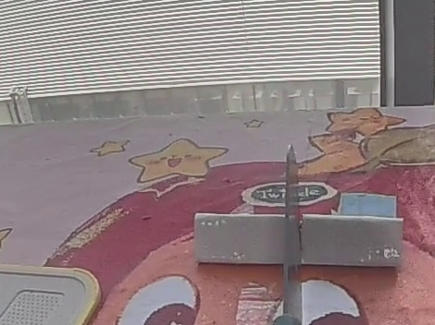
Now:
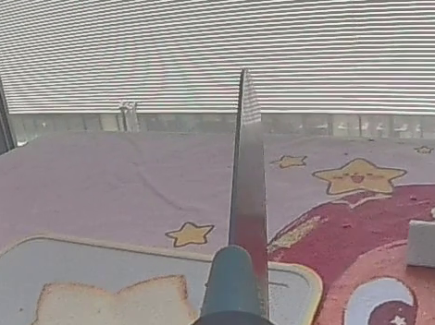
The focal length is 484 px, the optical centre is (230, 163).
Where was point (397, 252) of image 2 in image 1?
[190, 246]
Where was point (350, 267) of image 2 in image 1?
[137, 266]
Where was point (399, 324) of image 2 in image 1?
out of view
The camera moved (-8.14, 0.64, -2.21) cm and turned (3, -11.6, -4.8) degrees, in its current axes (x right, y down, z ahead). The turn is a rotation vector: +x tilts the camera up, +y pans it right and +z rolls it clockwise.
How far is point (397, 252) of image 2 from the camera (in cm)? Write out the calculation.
Same point in image 1: (190, 246)
Lens distortion: too large to triangulate
Depth by eye ≈ 31.6 cm
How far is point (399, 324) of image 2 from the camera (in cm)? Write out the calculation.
Same point in image 1: out of view, so can't triangulate
Depth by eye ≈ 25.0 cm
